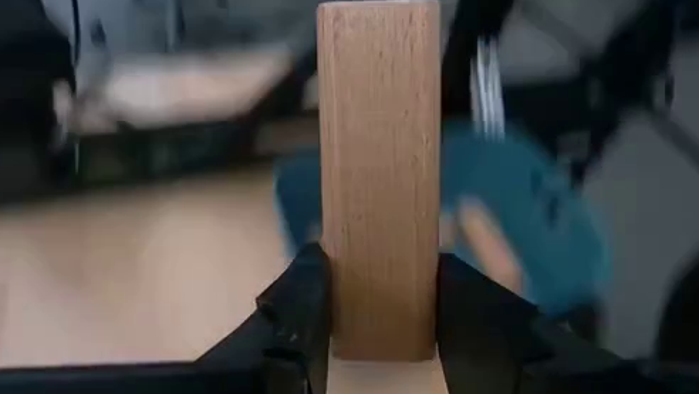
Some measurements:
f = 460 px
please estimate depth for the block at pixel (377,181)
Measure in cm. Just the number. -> 9.4
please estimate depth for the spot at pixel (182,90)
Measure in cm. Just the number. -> 41.1
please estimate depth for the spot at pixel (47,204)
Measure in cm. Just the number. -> 34.2
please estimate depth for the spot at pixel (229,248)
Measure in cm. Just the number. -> 33.9
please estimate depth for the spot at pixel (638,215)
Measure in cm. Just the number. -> 159.0
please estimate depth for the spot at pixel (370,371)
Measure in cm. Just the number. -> 29.6
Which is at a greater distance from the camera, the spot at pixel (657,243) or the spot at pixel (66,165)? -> spot at pixel (657,243)
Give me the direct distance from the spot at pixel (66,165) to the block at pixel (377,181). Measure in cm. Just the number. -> 34.7
